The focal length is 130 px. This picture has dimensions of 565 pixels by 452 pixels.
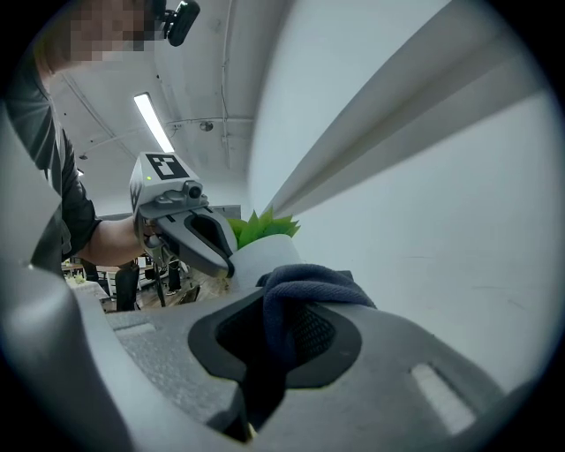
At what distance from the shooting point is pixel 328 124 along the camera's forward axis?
0.35 m

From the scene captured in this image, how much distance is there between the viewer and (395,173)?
0.32 metres

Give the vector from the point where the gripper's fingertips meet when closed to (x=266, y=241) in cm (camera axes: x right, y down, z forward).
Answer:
(-0.9, -3.4, 3.5)

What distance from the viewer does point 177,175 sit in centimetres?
14.8

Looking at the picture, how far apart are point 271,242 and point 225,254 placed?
0.180ft

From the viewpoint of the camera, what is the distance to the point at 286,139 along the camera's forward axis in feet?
2.19

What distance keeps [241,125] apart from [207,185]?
5.247 feet

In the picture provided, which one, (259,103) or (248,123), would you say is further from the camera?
(248,123)

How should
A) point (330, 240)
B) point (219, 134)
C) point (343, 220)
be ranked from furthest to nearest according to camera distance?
point (219, 134) → point (330, 240) → point (343, 220)

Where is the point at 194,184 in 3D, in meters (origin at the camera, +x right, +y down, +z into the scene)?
(-0.118, -0.055, 0.160)

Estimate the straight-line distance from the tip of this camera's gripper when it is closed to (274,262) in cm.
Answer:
2.8

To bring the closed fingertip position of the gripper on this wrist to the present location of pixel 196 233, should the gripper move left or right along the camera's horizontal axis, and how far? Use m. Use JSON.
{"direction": "left", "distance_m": 0.089}

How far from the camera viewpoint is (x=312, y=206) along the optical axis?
0.78 m

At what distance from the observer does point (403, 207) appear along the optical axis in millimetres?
309

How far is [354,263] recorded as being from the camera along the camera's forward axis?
0.51 meters

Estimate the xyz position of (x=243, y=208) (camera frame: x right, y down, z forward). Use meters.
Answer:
(-0.864, -0.349, 2.977)

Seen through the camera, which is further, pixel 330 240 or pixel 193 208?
pixel 330 240

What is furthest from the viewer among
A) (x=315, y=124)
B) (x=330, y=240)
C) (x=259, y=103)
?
(x=259, y=103)

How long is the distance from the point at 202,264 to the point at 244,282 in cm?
4.8

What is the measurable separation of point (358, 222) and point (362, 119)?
35.9 centimetres

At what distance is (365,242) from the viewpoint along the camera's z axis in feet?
1.48

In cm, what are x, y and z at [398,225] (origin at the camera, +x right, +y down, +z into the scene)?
(35.3, 0.5, 32.7)

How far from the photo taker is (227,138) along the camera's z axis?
80.13 inches

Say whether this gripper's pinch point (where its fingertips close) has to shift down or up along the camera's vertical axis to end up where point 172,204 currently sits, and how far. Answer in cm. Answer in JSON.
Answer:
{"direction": "up", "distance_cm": 7.7}

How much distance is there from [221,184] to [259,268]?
3.25 m

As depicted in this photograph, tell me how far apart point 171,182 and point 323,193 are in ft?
2.15

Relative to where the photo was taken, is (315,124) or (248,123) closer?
(315,124)
